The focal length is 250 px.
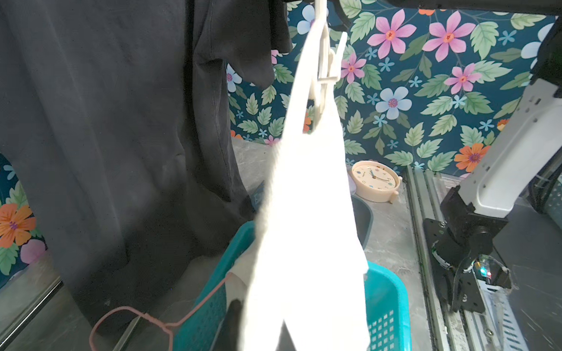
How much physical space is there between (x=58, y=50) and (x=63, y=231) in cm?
22.2

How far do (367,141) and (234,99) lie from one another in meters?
0.460

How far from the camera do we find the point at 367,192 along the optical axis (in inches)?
26.78

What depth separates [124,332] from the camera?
0.367m

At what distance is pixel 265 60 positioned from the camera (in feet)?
1.132

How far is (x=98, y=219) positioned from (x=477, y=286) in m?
0.663

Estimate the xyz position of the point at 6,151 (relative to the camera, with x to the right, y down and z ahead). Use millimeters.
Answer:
(-339, -28, 274)

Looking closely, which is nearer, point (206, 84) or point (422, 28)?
point (206, 84)

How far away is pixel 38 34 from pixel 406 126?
31.93 inches

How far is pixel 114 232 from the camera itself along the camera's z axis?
35.3 cm

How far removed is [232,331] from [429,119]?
2.655 ft

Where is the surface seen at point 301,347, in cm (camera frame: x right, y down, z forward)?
(0.9, 7.2, 11.5)

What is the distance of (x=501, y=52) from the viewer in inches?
24.52

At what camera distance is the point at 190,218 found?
18.17 inches

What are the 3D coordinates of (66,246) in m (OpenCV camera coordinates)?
(-0.304, 0.093, 0.326)

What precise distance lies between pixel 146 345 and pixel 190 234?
0.169m

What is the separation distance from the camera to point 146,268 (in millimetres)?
404

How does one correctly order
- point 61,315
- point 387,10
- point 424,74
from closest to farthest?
point 61,315 < point 387,10 < point 424,74

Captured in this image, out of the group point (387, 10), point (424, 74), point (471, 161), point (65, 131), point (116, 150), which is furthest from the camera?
point (471, 161)

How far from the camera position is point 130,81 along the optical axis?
31.3 cm

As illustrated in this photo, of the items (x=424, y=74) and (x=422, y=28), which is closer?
(x=422, y=28)

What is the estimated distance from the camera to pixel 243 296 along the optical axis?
84 mm

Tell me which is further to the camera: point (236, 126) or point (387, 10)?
point (236, 126)
